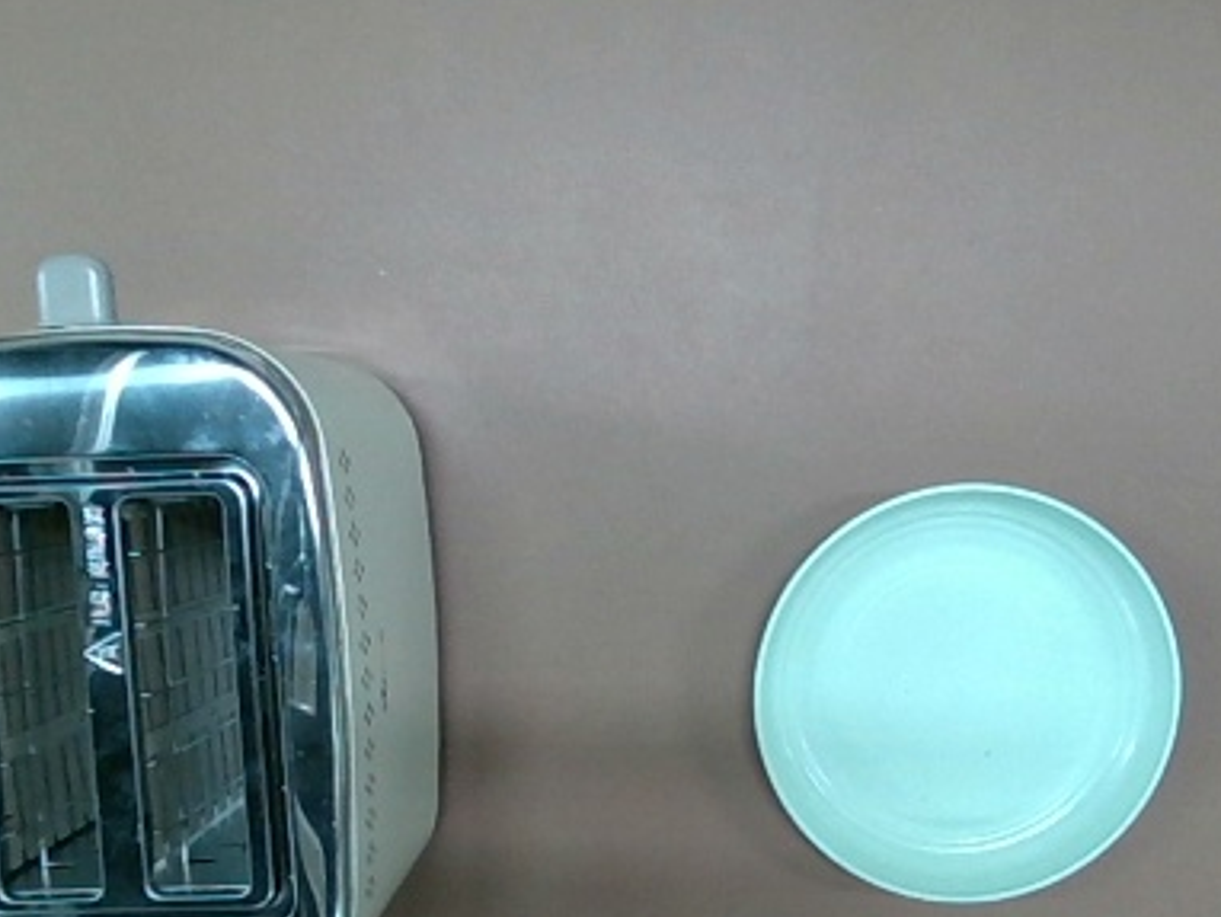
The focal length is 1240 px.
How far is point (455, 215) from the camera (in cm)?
57.9
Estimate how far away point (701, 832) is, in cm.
61.1
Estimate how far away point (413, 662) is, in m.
0.54
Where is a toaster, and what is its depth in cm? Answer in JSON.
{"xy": [164, 631], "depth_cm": 44.8}
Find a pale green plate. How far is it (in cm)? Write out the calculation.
Location: (966, 682)
Endpoints: (755, 693), (1181, 693)
Size in pixels = 1181 - 755 = 426 px
Actual size ≈ 20.0 cm
Distance from the camera = focal length × actual size / size in pixels = 1240 × 20.0 / 426 = 58.2 cm
